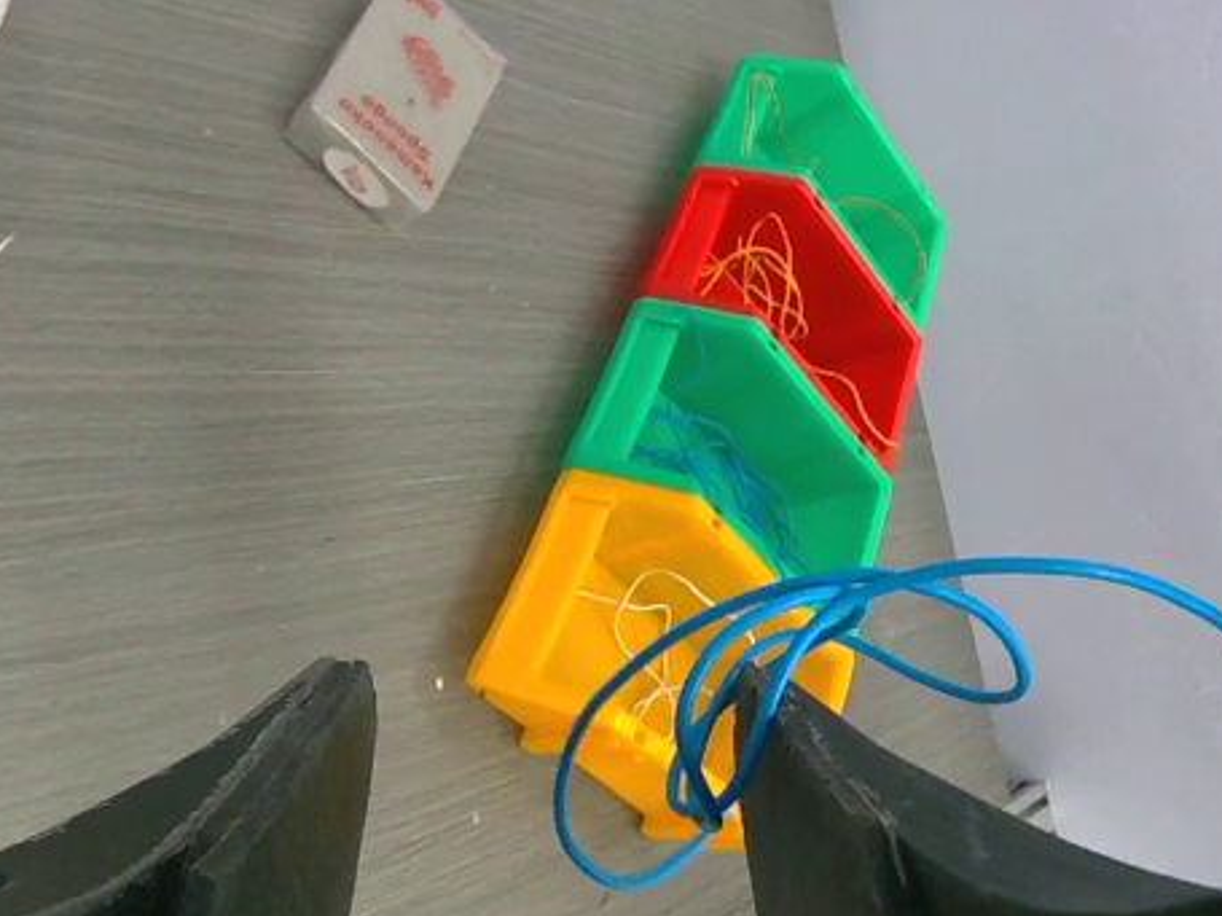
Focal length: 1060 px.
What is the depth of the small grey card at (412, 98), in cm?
47.6
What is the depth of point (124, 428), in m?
0.390
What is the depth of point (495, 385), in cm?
52.2
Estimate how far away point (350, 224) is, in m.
0.478
